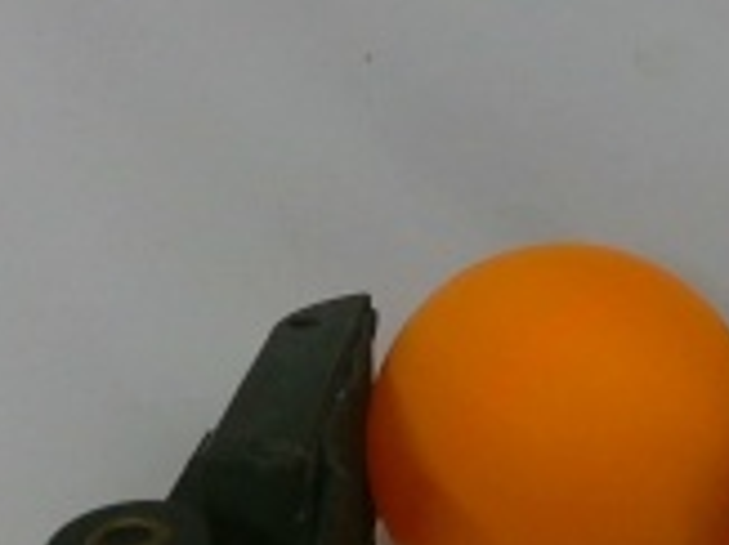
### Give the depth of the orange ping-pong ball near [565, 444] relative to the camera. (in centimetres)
7.1cm, roughly.

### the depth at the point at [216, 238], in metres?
About 0.138m from the camera.

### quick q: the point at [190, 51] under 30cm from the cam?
yes

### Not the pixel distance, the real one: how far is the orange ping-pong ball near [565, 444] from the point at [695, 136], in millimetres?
About 84mm.

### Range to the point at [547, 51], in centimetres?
About 15.0cm.

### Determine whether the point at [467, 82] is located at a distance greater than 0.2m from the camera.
no

